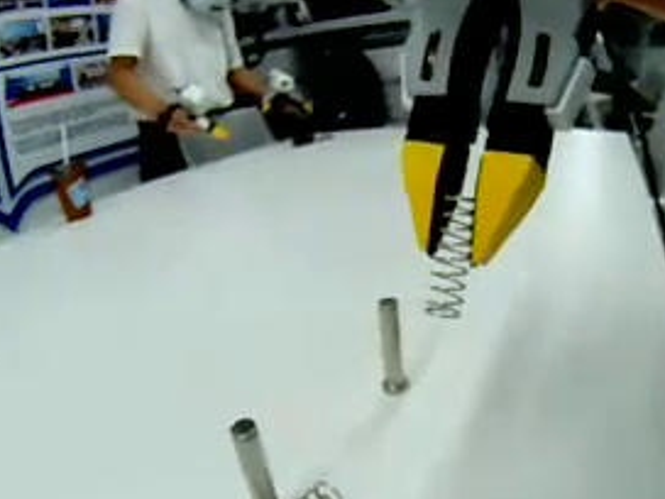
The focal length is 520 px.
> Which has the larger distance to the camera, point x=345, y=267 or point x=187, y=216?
Point x=187, y=216.
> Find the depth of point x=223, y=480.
About 24.5 centimetres.
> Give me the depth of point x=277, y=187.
About 97.3 centimetres.
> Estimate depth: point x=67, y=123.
About 225.0 centimetres.
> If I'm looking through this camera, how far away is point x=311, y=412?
About 29.4 centimetres.
